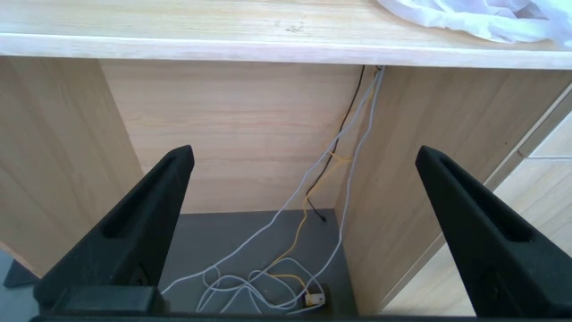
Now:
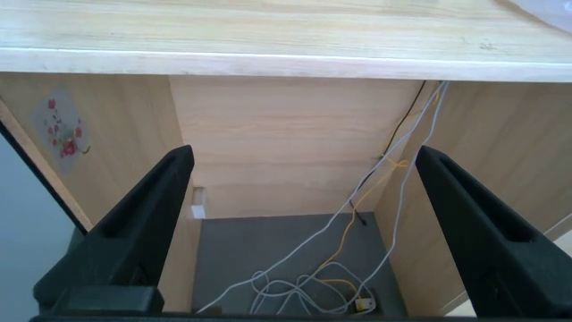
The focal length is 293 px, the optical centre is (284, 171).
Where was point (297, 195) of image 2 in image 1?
[251, 191]
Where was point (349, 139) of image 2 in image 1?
[293, 134]
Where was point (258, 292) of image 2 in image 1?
[208, 287]
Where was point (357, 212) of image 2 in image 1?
[315, 209]
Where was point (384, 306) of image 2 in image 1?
[334, 301]
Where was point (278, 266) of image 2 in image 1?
[231, 260]
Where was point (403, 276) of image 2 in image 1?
[354, 272]
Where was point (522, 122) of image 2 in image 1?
[433, 114]
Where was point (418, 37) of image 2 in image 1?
[219, 18]
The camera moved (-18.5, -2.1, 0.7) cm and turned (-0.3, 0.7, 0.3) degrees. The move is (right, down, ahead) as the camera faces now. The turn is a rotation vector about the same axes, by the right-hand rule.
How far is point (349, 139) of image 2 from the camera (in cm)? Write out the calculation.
In image 1: (293, 134)
Lens distortion: small
With the camera's turn undone = (293, 134) rotated by (0.3, -0.7, -0.3) degrees = (289, 132)
Shift in x = 289 − 349 = -60 px
Pixels from centre = 289 − 284 = 5 px
Depth = (focal length × move right − pixels from centre × move ahead) ÷ shift = (293 × (-18.5) − 5 × 0.7) ÷ (-60) = (-5420.5 − 3.5) ÷ (-60) = -5424 ÷ (-60) = 90.4 cm
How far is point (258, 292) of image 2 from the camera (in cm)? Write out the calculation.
In image 1: (208, 287)
Lens distortion: small
With the camera's turn undone = (208, 287) rotated by (0.3, -0.7, -0.3) degrees = (205, 286)
Shift in x = 205 − 258 = -53 px
Pixels from centre = 205 − 284 = -79 px
Depth = (focal length × move right − pixels from centre × move ahead) ÷ shift = (293 × (-18.5) − (-79) × 0.7) ÷ (-53) = (-5420.5 − (-55.3)) ÷ (-53) = -5365.2 ÷ (-53) = 101.2 cm
